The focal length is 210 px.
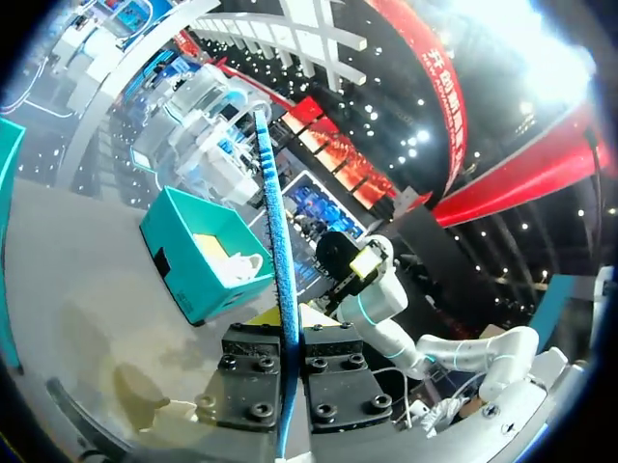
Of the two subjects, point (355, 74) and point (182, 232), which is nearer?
point (182, 232)

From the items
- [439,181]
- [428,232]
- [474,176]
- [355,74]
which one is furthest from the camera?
[439,181]

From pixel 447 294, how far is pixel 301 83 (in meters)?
7.033

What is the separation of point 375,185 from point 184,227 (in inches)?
236.99

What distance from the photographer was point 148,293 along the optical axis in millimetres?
316

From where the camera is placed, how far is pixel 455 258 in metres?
1.991

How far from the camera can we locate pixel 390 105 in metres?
4.146

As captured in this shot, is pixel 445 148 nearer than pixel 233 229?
No

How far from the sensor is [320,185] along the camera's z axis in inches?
231.60

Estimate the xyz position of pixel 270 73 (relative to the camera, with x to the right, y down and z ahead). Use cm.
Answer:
(-115.4, -570.9, 573.6)

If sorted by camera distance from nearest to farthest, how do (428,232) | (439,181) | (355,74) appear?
(428,232) → (355,74) → (439,181)

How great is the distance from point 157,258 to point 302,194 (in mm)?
5688

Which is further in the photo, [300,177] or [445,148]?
[300,177]

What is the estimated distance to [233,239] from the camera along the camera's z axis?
29.53 inches

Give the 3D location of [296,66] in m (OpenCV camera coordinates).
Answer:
(-0.188, -5.370, 5.047)

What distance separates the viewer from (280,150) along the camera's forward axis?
601.2 cm

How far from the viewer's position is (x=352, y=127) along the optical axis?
5.787m

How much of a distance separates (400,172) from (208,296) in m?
6.385

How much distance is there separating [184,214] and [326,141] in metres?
6.135

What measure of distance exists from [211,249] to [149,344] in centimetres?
46.4

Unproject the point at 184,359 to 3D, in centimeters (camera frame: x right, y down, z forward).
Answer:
(-21.8, 23.7, 27.6)

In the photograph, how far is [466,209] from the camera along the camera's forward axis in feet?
10.855

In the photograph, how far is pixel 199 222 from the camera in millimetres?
619
